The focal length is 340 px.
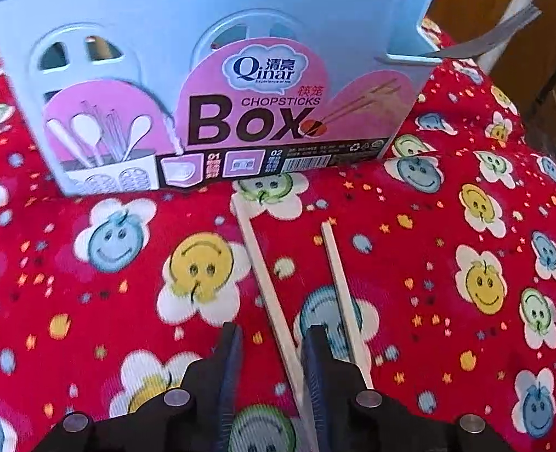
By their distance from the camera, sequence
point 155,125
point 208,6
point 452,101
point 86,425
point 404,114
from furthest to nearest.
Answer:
point 452,101 → point 404,114 → point 155,125 → point 208,6 → point 86,425

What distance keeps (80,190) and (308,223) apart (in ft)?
0.36

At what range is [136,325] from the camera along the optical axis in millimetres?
117

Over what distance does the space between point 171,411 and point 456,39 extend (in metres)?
1.62

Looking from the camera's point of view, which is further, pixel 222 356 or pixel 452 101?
pixel 452 101

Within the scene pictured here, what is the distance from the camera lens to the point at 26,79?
88 mm

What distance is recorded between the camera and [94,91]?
0.329 feet

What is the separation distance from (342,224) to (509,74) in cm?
135.8

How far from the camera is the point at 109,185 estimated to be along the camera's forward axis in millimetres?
144

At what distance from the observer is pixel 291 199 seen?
0.16m

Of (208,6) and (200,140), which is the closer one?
(208,6)

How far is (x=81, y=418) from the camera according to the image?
6.5 centimetres

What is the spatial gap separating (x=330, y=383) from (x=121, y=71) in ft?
0.38

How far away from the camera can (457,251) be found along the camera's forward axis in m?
0.16

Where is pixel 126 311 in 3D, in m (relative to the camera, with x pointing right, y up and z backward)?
(-0.058, -0.032, -0.119)

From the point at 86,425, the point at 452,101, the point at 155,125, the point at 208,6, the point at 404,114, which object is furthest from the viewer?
the point at 452,101

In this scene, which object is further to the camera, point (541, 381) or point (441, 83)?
point (441, 83)

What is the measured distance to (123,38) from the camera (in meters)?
0.09

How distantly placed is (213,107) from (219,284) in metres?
0.07

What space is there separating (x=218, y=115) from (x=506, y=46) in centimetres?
146.6

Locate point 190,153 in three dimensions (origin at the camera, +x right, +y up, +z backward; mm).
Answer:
(-38, 32, -141)

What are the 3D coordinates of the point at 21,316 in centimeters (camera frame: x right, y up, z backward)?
(-10.8, -3.6, -10.8)

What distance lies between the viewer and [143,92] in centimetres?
10.7
